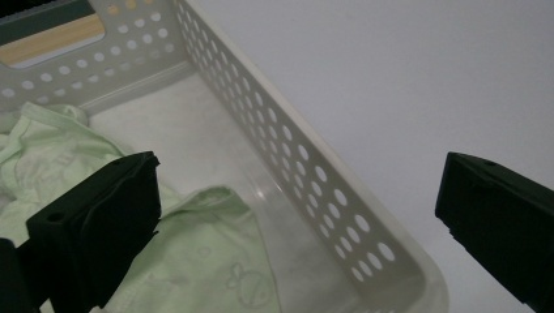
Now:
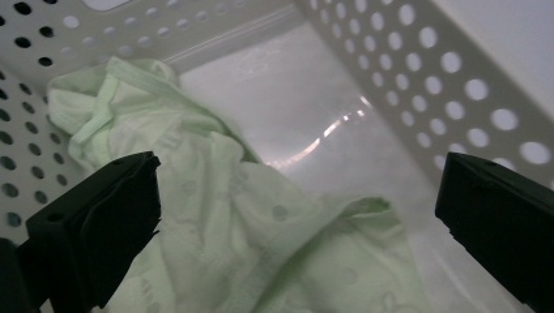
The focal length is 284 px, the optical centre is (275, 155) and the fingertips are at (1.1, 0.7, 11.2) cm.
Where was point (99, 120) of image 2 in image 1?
[9, 151]
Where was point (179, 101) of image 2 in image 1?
[83, 133]
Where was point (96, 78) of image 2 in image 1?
[13, 121]
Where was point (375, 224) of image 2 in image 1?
[231, 213]
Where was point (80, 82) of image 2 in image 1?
out of view
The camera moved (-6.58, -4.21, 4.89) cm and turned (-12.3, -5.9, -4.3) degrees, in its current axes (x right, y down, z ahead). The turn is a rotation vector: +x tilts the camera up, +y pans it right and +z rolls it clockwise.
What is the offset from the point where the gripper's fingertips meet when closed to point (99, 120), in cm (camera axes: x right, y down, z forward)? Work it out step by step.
Same point in image 1: (9, 151)
Lens distortion: small
Without the rotation = (9, 151) rotated by (12.3, 5.9, 4.3) degrees = (55, 74)
Disparity in y = 74 - 120 = -46 px
Pixels from centre = 74 - 155 = -81 px
Depth = (focal length * move down - pixels from centre * move ahead) / disparity = (284 * (-4.21) - (-81) * 4.89) / (-46) = (-1195.64 - (-396.09)) / (-46) = -799.55 / (-46) = 17.4 cm
Right of the camera = (x - centre x) * depth / focal length = (99 - 275) * 17.4 / 284 = -10.8 cm
Down from the camera = (y - centre y) * depth / focal length = (120 - 155) * 17.4 / 284 = -2.1 cm
Offset = (right, down, depth) - fingertips = (-10.8, -2.1, 17.4) - (1.1, 0.7, 11.2) = (-11.9, -2.8, 6.2) cm
Between the fingers? no
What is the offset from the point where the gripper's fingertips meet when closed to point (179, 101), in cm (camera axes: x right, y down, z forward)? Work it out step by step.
Same point in image 1: (83, 133)
Lens distortion: small
Without the rotation = (83, 133) rotated by (12.3, 5.9, 4.3) degrees = (120, 60)
Disparity in x = 120 - 179 = -59 px
Pixels from centre = 120 - 275 = -155 px
Depth = (focal length * move right - pixels from centre * move ahead) / disparity = (284 * (-6.58) - (-155) * 4.89) / (-59) = (-1868.72 - (-757.95)) / (-59) = -1110.77 / (-59) = 18.8 cm
Right of the camera = (x - centre x) * depth / focal length = (179 - 275) * 18.8 / 284 = -6.4 cm
Down from the camera = (y - centre y) * depth / focal length = (101 - 155) * 18.8 / 284 = -3.6 cm
Offset = (right, down, depth) - fingertips = (-6.4, -3.6, 18.8) - (1.1, 0.7, 11.2) = (-7.5, -4.3, 7.6) cm
Between the fingers? no
